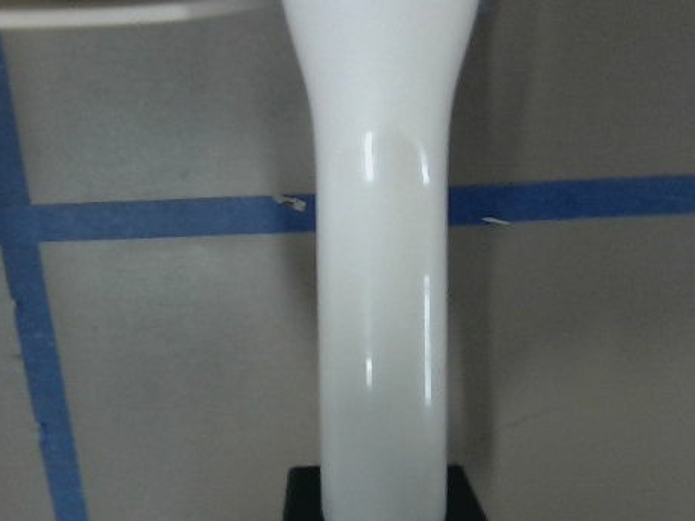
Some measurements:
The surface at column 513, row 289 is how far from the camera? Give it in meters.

Roughly 0.185 meters.

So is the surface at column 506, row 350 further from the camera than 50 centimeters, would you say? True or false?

false

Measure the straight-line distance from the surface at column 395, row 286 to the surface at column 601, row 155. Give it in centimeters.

Close to 8.2 centimeters.

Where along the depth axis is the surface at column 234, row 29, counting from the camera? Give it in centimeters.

The depth is 16.2 centimeters.

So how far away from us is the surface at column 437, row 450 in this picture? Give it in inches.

Its depth is about 5.0 inches.

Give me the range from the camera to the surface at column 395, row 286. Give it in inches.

I'd estimate 4.7 inches.

